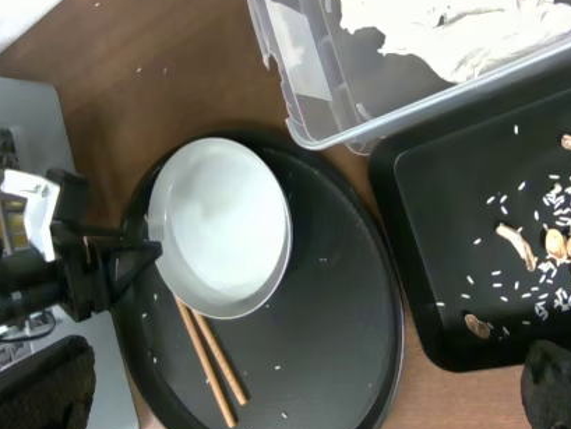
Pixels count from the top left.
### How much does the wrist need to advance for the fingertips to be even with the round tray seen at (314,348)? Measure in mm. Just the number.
265

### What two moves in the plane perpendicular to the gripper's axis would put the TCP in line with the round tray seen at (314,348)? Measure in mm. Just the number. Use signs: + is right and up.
(7, -245)

